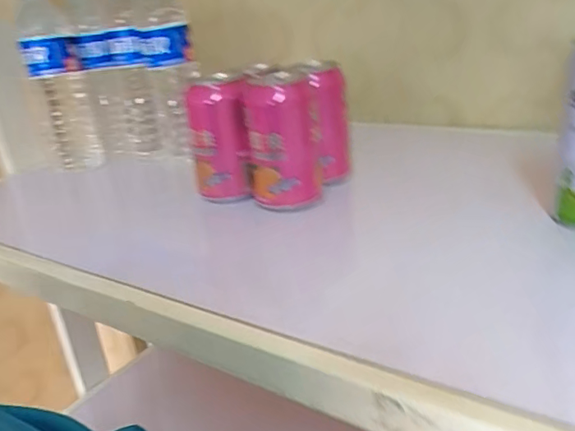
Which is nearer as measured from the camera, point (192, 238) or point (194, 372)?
point (192, 238)

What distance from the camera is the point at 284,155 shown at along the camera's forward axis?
1.360 ft

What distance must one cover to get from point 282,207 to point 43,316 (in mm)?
696

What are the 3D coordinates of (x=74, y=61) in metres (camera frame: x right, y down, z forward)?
(-0.248, -0.179, 0.577)

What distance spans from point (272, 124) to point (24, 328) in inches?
30.57

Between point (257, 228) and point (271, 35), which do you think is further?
point (271, 35)

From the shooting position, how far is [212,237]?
62.5cm

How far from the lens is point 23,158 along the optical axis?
0.640m

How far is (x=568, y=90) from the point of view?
348 millimetres

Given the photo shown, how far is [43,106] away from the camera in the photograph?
1.891 ft

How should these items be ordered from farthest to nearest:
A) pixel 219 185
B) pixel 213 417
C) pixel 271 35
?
pixel 271 35
pixel 213 417
pixel 219 185

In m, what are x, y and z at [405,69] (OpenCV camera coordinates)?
(0.175, -0.217, 0.737)

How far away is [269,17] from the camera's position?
2.774 ft

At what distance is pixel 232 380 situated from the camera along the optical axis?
0.811m

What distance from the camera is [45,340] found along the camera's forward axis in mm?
956

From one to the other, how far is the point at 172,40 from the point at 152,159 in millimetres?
153

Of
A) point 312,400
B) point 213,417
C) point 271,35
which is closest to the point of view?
point 312,400

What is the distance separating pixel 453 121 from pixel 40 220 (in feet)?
1.951

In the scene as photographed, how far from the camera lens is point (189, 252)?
666 millimetres

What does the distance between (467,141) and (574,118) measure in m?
0.276

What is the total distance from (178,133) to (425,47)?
0.391 metres

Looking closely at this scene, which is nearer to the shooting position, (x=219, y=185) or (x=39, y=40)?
(x=219, y=185)

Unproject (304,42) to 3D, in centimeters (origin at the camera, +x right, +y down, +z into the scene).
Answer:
(3.3, -33.8, 96.8)
